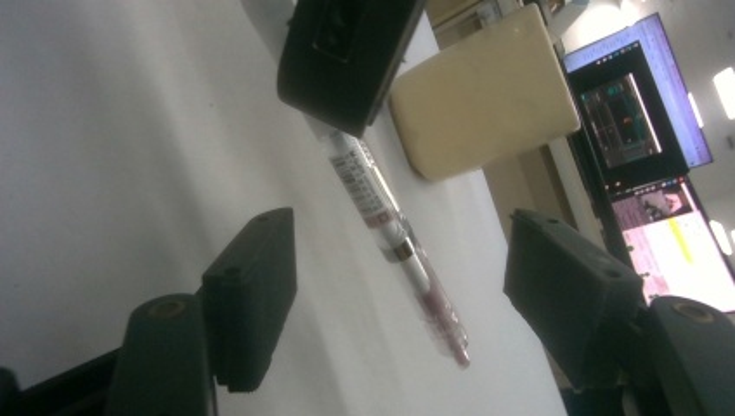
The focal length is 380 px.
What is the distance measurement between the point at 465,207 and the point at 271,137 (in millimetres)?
251

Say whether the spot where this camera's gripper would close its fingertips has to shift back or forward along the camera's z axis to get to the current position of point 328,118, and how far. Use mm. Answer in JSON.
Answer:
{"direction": "back", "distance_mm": 24}

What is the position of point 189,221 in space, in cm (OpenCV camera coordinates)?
(-5.5, 0.4, 11.7)

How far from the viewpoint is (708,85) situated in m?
2.48

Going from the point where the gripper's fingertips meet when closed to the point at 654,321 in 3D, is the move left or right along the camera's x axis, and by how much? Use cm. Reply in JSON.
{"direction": "right", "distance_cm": 3.9}

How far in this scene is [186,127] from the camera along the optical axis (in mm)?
126

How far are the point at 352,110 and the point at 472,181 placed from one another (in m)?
0.35

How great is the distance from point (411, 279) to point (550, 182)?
1.50 m

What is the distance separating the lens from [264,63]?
17.1cm

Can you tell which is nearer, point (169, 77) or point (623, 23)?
point (169, 77)

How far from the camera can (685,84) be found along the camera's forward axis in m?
2.49

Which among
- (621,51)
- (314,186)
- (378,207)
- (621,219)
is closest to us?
(378,207)

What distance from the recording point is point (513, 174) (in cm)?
163.6

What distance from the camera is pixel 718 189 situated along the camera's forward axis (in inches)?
100.28

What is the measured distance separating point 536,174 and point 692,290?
681 millimetres

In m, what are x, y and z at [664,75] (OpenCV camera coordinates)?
(1.955, -0.878, 2.440)

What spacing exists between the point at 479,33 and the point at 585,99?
1422 millimetres

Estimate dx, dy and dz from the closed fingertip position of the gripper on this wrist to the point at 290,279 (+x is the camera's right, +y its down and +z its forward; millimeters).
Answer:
(-28, 10, -17)

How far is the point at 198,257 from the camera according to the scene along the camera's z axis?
0.12m

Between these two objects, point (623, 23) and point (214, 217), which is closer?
point (214, 217)

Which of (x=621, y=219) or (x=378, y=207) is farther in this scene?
(x=621, y=219)

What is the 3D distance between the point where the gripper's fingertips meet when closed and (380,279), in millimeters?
91

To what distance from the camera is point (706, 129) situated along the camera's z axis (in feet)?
8.28

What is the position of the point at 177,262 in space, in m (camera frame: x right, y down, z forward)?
(-0.055, 0.016, 0.110)

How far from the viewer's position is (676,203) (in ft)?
4.45

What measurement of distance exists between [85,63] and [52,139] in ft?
0.09

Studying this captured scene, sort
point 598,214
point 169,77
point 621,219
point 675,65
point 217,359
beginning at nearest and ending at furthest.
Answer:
point 217,359
point 169,77
point 598,214
point 621,219
point 675,65
